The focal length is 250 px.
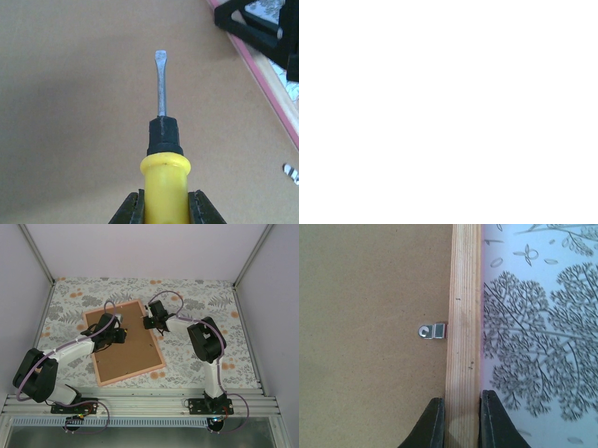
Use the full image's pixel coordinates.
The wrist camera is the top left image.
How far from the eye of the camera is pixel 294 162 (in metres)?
0.212

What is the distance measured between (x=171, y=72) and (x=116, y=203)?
10.5cm

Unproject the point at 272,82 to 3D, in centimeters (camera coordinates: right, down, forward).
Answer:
(10.9, -2.6, 21.4)

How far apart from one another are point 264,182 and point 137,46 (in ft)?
0.497

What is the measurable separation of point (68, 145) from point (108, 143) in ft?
0.085

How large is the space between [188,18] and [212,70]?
50mm

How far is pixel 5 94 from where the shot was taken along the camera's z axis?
0.539 feet

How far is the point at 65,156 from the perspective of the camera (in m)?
0.166

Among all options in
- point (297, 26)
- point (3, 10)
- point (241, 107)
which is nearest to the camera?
point (297, 26)

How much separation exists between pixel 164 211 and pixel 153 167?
1.7 cm

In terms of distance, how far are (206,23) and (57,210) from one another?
0.607 ft

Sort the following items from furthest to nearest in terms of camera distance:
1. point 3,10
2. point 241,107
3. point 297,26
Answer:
point 241,107 → point 3,10 → point 297,26

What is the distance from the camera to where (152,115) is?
0.611ft

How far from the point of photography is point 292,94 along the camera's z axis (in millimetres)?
235

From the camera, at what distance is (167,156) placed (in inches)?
3.46

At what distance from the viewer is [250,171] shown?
19.9 cm

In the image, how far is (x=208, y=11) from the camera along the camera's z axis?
0.219 metres

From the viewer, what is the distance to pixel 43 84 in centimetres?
17.2

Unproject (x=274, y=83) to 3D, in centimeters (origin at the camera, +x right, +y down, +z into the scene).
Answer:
(11.1, -2.5, 21.5)

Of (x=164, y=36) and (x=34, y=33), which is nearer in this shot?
(x=34, y=33)

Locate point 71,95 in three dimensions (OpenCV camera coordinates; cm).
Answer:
(-5.3, -1.1, 17.5)

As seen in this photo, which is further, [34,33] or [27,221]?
[34,33]

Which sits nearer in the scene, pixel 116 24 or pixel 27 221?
pixel 27 221
